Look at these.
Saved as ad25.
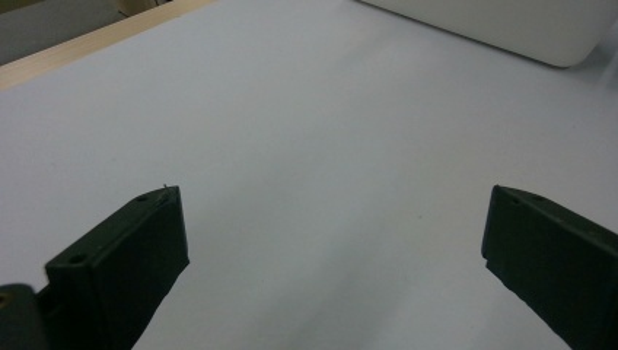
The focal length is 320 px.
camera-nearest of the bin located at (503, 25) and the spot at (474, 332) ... spot at (474, 332)
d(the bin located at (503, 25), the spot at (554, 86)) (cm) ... 7.3
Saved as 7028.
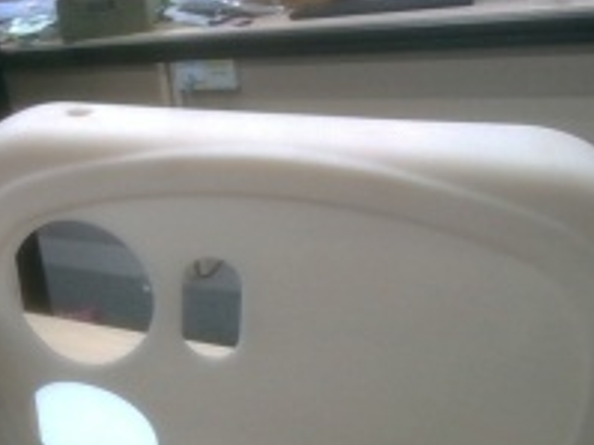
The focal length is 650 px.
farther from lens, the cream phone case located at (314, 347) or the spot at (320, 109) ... spot at (320, 109)
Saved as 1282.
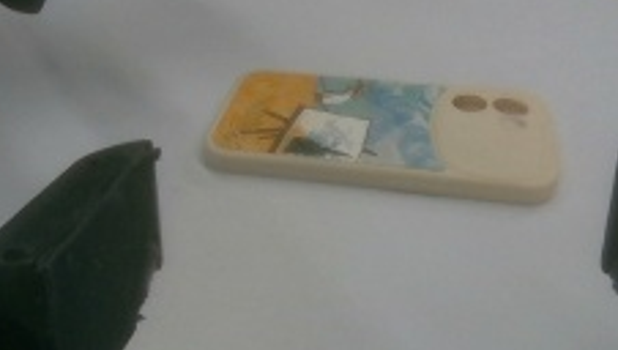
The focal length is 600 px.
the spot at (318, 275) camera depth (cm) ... 23.8
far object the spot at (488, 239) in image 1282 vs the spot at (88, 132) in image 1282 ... spot at (88, 132) in image 1282
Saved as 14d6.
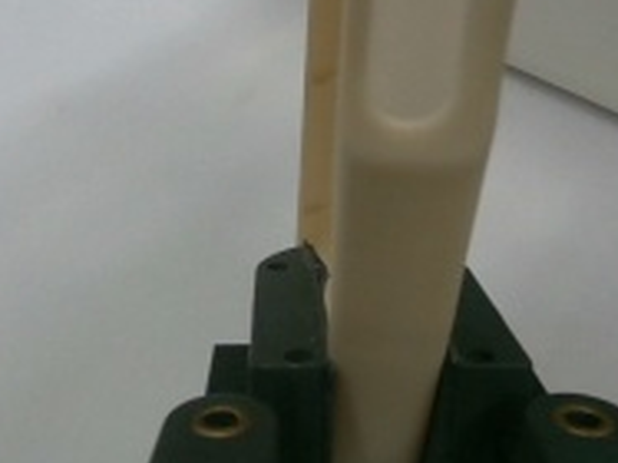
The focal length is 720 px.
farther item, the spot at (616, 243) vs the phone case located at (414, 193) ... spot at (616, 243)
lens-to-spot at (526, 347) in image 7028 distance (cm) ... 7.5
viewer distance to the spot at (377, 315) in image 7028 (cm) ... 7.4
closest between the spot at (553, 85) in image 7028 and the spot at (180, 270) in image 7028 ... spot at (180, 270) in image 7028
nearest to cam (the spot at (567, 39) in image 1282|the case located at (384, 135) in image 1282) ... case located at (384, 135) in image 1282
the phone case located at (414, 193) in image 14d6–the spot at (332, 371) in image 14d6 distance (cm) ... 2.5
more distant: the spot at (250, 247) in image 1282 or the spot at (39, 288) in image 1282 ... spot at (250, 247) in image 1282
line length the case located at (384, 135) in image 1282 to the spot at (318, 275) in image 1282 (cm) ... 8.5
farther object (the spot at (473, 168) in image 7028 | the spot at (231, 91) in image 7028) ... spot at (231, 91) in image 7028
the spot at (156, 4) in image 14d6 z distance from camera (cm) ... 32.8
